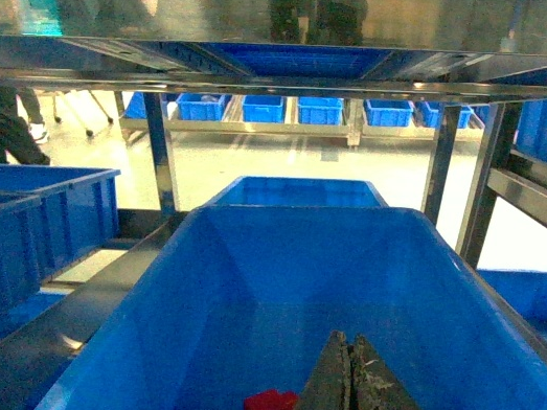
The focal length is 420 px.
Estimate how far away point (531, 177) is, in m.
0.856
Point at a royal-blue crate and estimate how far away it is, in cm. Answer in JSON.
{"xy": [78, 219], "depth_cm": 90.8}
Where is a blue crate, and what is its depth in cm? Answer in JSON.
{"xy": [250, 190], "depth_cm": 102.5}
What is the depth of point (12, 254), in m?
0.663
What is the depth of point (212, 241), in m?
0.619
